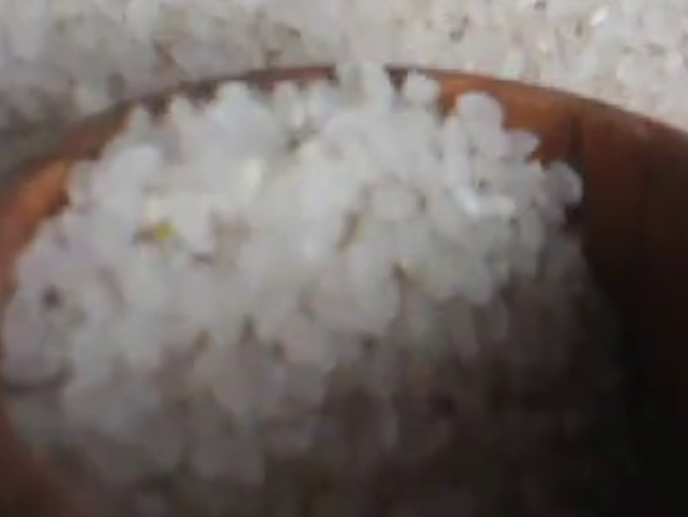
[INFO] camera depth of the spot at pixel x=671, y=215: 4 inches
[INFO] range to the spot at pixel x=571, y=125: 4 inches
[INFO] depth at the spot at pixel x=673, y=313: 4 inches
[INFO] the spot at pixel x=669, y=217 distance from viewpoint: 4 inches
